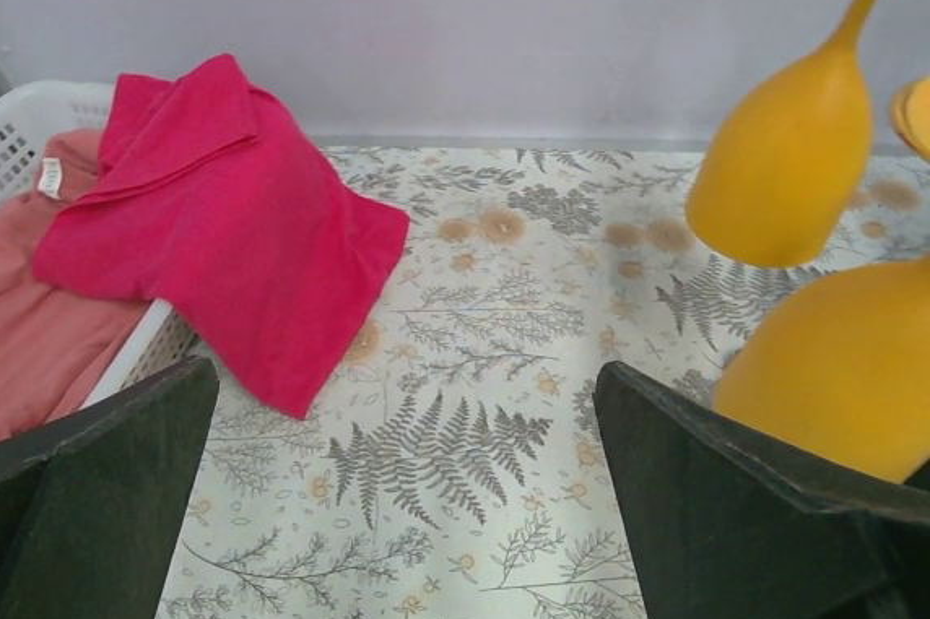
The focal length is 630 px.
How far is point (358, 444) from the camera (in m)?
0.443
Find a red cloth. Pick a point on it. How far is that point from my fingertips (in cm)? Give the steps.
Where the fingertips would meet: at (397, 377), depth ≈ 14.9 cm
Red cloth: at (217, 215), depth ≈ 42.3 cm
Forward = object depth - fingertip depth = 42.3 - 14.9 = 27.4 cm
Right of the fingertips ≈ -12.8 cm
Down from the fingertips ≈ -7.4 cm
Distance = sqrt(forward^2 + right^2 + down^2) = sqrt(27.4^2 + (-12.8)^2 + (-7.4)^2) = 31.1 cm
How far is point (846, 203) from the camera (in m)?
0.338
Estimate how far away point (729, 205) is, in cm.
34.9
